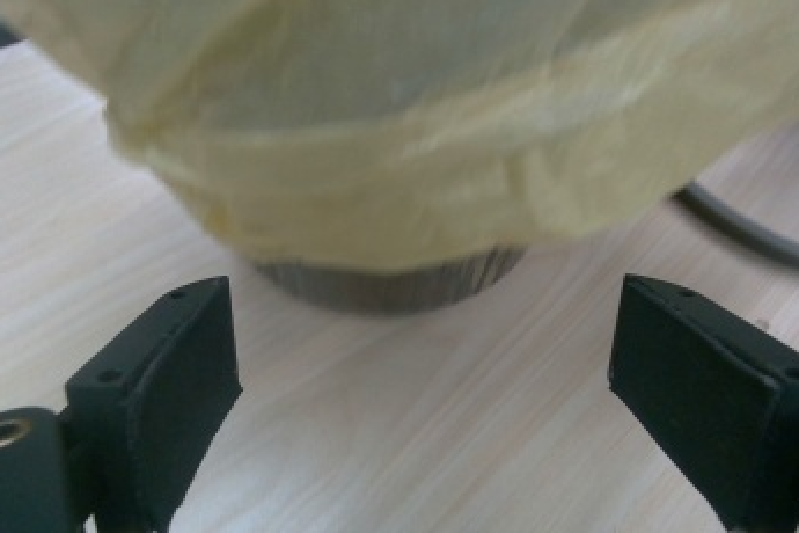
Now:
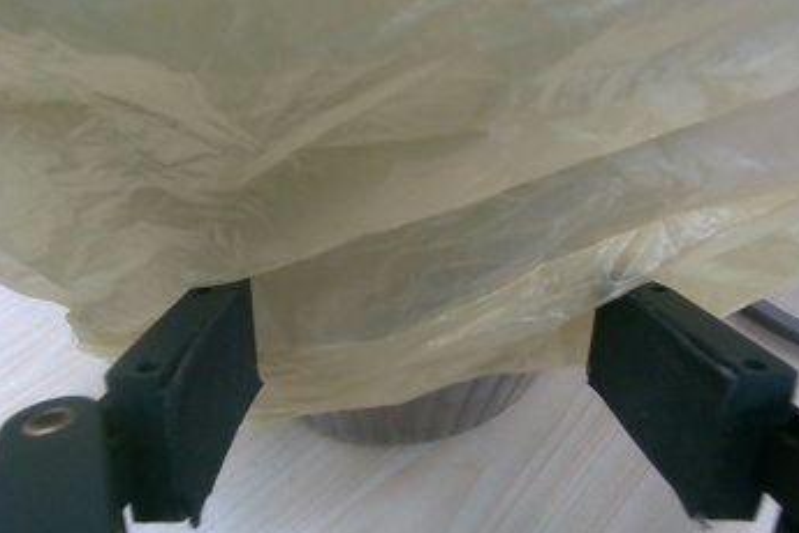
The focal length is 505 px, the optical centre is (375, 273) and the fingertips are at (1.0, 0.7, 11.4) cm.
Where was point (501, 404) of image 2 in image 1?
[483, 283]
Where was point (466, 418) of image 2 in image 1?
[448, 295]
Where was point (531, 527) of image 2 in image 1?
[501, 392]
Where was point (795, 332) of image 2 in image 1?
[731, 224]
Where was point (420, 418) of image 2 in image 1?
[404, 292]
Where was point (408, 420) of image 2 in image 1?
[392, 294]
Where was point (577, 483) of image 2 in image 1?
[549, 355]
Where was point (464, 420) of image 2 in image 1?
[445, 297]
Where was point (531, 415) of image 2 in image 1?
[510, 296]
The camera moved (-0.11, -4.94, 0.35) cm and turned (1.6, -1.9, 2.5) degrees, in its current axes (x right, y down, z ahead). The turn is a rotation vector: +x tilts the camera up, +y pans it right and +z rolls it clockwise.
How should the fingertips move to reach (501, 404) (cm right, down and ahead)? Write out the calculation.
Same point in image 1: (483, 283)
Lens distortion: small
With the camera's turn undone = (483, 283) rotated by (-1.6, 1.9, -2.5) degrees = (501, 292)
Disparity in y = 292 - 404 = -112 px
Pixels from centre = 292 - 273 = 19 px
Depth = (focal length * move down - pixels from centre * move ahead) / disparity = (505 * (-4.94) - 19 * 0.35) / (-112) = (-2494.7 - 6.65) / (-112) = -2501.35 / (-112) = 22.3 cm
Right of the camera = (x - centre x) * depth / focal length = (501 - 375) * 22.3 / 505 = 5.6 cm
Down from the camera = (y - centre y) * depth / focal length = (404 - 273) * 22.3 / 505 = 5.8 cm
From the fingertips = (right, down, depth) - fingertips = (5.6, 5.8, 22.3) - (1.0, 0.7, 11.4) = (4.6, 5.1, 10.9) cm
Would closing now pinch that exact spot? no
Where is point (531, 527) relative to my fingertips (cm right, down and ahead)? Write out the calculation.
Same point in image 1: (501, 392)
Lens distortion: small
With the camera's turn undone = (501, 392) rotated by (-1.6, 1.9, -2.5) degrees = (525, 402)
Disparity in y = 402 - 527 = -125 px
Pixels from centre = 402 - 273 = 129 px
Depth = (focal length * move down - pixels from centre * move ahead) / disparity = (505 * (-4.94) - 129 * 0.35) / (-125) = (-2494.7 - 45.15) / (-125) = -2539.85 / (-125) = 20.3 cm
Right of the camera = (x - centre x) * depth / focal length = (531 - 375) * 20.3 / 505 = 6.3 cm
Down from the camera = (y - centre y) * depth / focal length = (527 - 273) * 20.3 / 505 = 10.2 cm
From the fingertips = (right, down, depth) - fingertips = (6.3, 10.2, 20.3) - (1.0, 0.7, 11.4) = (5.3, 9.5, 8.9) cm
Would closing now pinch that exact spot? no
